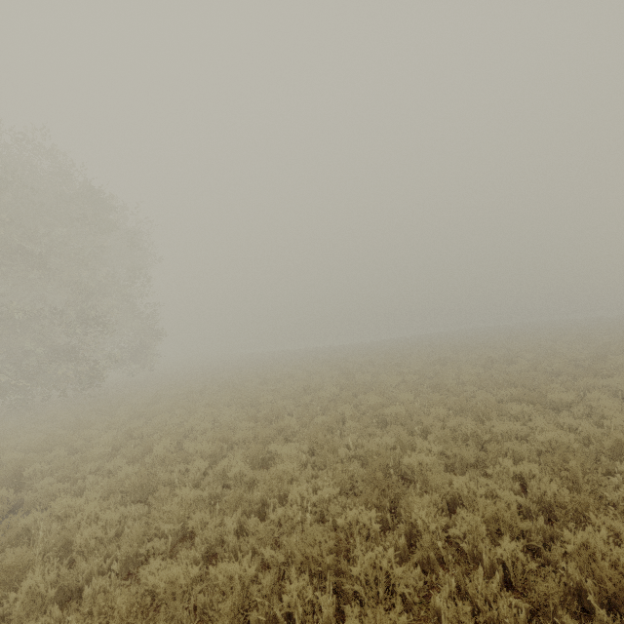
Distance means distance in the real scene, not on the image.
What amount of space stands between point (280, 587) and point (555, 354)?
1854 centimetres

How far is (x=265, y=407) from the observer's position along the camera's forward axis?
12.8 meters

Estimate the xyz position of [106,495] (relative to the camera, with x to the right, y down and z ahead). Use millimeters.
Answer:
(-4682, 4192, 7117)

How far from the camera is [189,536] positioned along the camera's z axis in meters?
5.68

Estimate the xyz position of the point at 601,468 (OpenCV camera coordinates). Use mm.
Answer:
(4843, 2621, 5227)

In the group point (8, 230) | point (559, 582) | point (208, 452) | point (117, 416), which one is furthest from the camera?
point (8, 230)

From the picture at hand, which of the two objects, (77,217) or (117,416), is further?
(77,217)

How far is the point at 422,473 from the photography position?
6355mm

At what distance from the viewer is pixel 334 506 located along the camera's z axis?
550 centimetres

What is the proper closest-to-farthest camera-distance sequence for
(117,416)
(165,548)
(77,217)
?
(165,548)
(117,416)
(77,217)

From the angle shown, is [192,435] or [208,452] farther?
[192,435]

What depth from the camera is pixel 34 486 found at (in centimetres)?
833

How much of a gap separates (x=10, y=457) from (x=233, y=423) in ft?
22.6

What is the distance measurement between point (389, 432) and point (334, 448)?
1.55 m

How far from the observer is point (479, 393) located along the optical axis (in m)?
11.4

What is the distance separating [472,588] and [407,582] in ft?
2.44

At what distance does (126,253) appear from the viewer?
28.2 m

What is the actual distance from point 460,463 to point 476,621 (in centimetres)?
332

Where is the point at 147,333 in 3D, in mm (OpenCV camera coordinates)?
(-15583, 2081, 29594)

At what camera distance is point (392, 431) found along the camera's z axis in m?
8.45

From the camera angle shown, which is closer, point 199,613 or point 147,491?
point 199,613

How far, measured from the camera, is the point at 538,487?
5449 mm

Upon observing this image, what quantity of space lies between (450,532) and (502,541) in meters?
0.81
